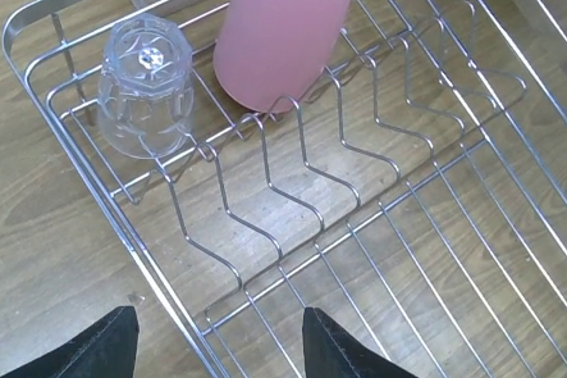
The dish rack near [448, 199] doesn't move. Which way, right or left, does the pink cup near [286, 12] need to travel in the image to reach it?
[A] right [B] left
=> A
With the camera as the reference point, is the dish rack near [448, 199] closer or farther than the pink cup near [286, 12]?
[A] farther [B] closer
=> A
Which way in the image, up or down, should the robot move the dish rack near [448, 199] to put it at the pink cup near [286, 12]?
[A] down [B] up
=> B
